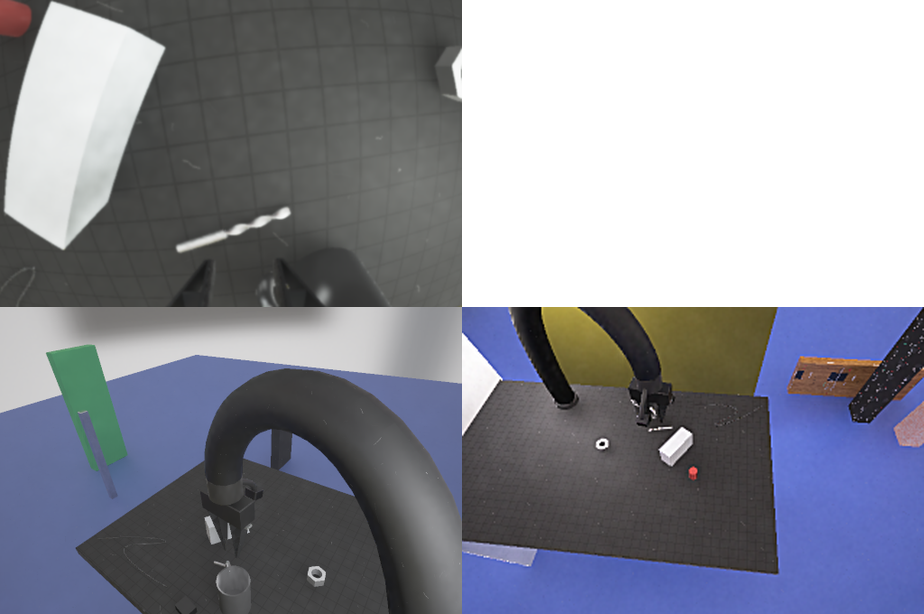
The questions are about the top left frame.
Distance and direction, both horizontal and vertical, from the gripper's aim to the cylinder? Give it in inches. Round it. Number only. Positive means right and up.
[-6, +6]
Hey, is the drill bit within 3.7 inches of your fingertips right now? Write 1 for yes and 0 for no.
1
